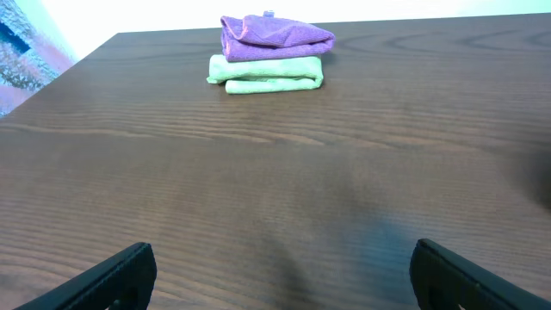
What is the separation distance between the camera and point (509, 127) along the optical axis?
302 mm

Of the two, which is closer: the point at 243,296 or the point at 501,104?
the point at 243,296

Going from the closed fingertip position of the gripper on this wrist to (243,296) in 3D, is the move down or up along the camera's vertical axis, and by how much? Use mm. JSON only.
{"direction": "down", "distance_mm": 75}

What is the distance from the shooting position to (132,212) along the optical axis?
0.284 m

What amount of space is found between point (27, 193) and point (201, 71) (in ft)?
0.953

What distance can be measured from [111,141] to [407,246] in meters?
0.369

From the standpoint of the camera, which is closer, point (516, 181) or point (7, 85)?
point (516, 181)

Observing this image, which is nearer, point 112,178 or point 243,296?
point 243,296

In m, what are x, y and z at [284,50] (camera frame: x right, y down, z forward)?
(0.009, -0.144, 0.382)

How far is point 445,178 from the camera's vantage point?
266 millimetres

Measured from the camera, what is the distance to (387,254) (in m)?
0.223

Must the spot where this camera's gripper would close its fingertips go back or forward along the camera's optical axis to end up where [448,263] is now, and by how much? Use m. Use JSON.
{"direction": "back", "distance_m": 0.022}

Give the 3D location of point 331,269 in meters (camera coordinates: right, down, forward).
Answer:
(0.043, 0.090, 0.220)

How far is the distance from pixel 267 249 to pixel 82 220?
0.647 feet

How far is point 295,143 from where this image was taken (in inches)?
12.81

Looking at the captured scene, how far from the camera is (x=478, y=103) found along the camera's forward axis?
334 mm

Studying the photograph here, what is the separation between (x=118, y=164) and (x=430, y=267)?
13.79 inches

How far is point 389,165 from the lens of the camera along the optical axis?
0.935ft

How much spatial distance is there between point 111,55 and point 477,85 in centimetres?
65.0

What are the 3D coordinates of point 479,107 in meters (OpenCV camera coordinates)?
(0.241, -0.058, 0.330)

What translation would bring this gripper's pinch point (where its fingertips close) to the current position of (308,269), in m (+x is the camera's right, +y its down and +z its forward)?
(0.026, 0.057, 0.128)

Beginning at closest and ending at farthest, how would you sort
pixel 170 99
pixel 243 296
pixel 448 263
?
pixel 448 263, pixel 243 296, pixel 170 99

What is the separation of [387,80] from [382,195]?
0.657ft

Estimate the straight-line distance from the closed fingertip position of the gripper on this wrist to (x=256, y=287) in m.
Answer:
0.141

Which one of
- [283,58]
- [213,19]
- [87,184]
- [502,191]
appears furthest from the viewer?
[213,19]

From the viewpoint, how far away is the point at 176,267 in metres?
0.237

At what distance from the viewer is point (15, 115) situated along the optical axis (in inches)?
17.60
